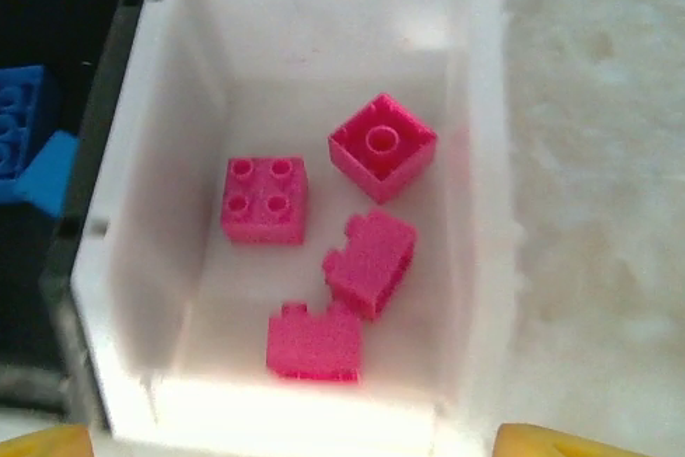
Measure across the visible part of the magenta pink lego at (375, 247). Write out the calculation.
True span: about 3.5 cm
Endpoints: (342, 301), (394, 218)
Apparent span = sqrt((394 - 342)^2 + (301 - 218)^2) = 98 px
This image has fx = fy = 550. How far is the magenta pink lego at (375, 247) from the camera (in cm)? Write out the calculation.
Distance from the camera = focal length * true span / apparent span = 550 * 3.5 / 98 = 19.6 cm
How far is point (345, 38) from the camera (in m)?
0.235
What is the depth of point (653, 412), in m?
0.192
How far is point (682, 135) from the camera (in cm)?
22.8
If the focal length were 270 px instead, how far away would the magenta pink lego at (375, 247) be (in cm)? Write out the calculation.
Distance from the camera = focal length * true span / apparent span = 270 * 3.5 / 98 = 9.6 cm
